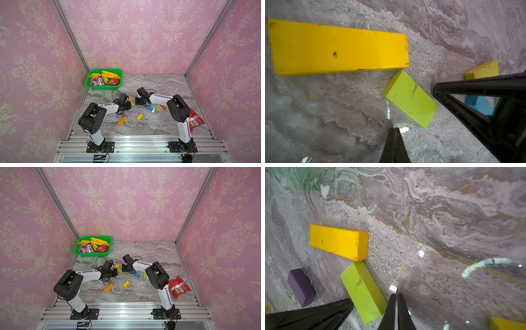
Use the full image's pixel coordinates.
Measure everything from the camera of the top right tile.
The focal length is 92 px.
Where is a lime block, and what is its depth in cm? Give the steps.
Pixel: (410, 98)
Edge pixels: (402, 111), (421, 87)
Span in pixels = √((421 - 402)² + (111 - 87)²) = 31 px
Physical span ≈ 2.9 cm
Distance from the camera = focal length × physical span / span in pixels = 92 × 2.9 / 31 = 8.6 cm
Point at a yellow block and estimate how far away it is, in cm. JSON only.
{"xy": [338, 47], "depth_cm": 6.3}
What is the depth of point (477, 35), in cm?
17.1
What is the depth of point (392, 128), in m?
0.09
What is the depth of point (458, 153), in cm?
14.9
